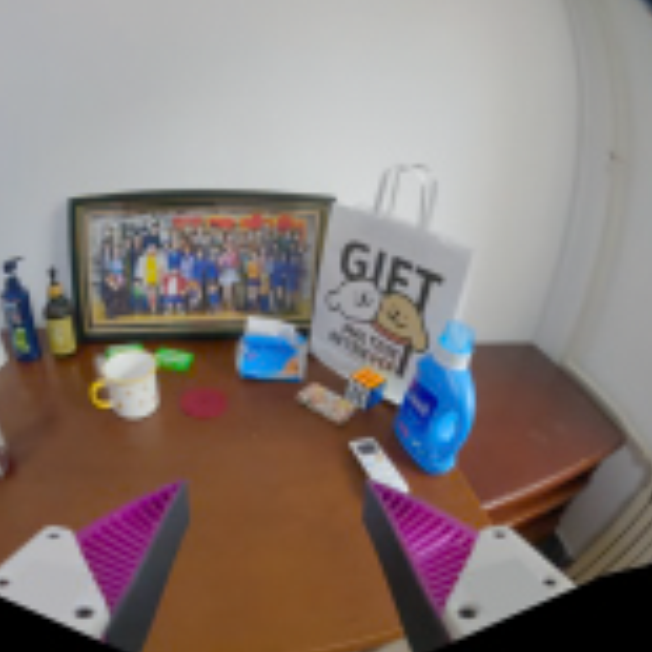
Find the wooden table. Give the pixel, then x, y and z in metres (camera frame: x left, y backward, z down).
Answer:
(229, 553), at (0.115, -0.388, 0.286)

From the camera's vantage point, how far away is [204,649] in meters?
0.261

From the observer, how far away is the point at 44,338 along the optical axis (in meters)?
0.709

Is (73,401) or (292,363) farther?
(292,363)

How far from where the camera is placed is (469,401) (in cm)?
52.4

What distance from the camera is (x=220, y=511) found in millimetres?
444

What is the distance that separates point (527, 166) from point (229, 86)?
0.929 meters

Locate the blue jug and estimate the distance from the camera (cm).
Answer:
(439,410), 54.9 cm

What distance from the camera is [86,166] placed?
636 mm

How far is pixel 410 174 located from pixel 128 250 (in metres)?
0.714

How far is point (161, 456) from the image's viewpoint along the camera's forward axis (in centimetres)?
50.5

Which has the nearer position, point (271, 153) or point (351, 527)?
point (351, 527)

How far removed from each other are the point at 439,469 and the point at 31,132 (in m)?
1.095

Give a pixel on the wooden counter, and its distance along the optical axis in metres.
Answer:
[250, 511], 0.455 metres

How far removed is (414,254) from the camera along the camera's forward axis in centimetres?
62.9

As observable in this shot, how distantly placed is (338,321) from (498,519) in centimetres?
59.3

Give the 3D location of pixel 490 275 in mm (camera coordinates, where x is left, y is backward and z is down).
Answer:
(-546, -1125, -171)

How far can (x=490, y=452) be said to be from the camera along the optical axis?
737mm

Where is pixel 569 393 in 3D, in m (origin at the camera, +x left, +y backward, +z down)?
(-0.837, -1.019, 0.207)

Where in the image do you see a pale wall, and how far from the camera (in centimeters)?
(271, 69), 67.5 centimeters

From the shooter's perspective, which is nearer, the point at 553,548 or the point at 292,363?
the point at 292,363
